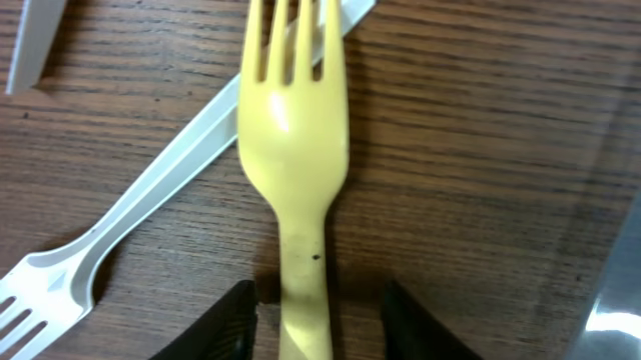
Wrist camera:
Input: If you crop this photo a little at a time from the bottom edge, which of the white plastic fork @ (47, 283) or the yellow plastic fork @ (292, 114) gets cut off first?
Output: The white plastic fork.
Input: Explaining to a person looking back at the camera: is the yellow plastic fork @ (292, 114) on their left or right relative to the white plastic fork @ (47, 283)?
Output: Left.
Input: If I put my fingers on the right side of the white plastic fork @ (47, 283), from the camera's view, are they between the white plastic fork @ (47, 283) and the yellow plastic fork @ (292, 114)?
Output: Yes.
